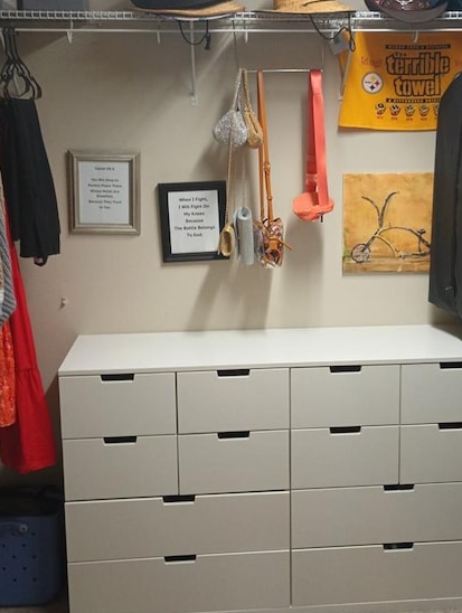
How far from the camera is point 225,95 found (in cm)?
257

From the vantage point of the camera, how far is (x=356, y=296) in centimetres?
271

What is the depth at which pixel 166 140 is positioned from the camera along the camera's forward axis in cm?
259

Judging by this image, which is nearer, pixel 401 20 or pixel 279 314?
pixel 401 20

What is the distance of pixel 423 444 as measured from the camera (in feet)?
7.79

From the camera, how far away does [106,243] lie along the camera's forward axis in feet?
8.74

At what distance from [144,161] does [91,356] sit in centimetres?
75

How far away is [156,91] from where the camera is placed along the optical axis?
2560 mm

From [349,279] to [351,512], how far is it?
2.83ft

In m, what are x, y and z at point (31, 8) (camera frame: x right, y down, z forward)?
(-0.67, -1.00, 2.31)

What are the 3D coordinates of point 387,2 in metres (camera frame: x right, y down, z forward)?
(0.53, -1.04, 2.29)

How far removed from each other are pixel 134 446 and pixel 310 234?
3.34 ft

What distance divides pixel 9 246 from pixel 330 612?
1.65m

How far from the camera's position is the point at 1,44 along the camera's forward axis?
8.22 ft

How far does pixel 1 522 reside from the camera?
8.40 ft

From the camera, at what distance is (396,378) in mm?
2333

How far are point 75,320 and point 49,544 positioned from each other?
2.63 ft

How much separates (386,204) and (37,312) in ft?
4.59

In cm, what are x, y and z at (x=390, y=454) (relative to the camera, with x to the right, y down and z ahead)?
(55, 50, 238)
